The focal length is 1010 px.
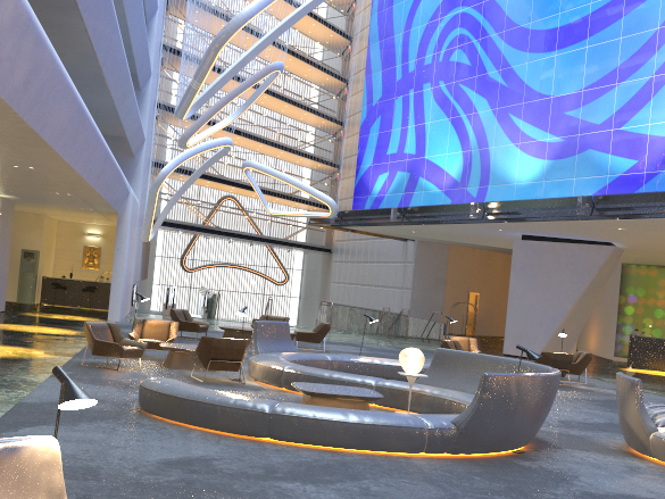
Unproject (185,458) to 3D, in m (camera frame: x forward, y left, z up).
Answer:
(9.56, 1.41, -2.01)

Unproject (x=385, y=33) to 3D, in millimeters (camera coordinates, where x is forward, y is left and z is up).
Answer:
(41285, -2124, 8725)

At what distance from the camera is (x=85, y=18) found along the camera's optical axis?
1744 cm

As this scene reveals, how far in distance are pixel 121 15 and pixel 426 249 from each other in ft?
71.8

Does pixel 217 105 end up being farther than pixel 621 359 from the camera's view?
No

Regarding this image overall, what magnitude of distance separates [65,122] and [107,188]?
10310 millimetres

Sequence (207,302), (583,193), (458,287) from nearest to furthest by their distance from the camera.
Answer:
(583,193) < (207,302) < (458,287)

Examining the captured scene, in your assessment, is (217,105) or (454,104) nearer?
(217,105)

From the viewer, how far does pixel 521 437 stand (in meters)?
12.1

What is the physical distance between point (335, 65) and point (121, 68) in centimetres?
3716

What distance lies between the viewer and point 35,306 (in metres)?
36.1

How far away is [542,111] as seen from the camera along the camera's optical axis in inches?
1241

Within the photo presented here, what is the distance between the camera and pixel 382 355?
91.9 ft

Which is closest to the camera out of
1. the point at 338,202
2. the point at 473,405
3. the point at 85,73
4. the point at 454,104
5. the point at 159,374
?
the point at 473,405

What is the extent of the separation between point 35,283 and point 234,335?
13.8 metres

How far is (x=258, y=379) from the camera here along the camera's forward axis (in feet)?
56.0

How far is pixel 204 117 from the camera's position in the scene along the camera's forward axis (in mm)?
30122

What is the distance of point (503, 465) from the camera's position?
1123cm

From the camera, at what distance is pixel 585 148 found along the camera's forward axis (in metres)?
29.6

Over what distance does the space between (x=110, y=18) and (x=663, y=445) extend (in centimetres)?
1285

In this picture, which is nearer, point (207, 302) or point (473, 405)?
point (473, 405)

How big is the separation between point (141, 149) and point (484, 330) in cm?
2112

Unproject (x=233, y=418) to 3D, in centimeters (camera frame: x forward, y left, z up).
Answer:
(1112, 110, -188)
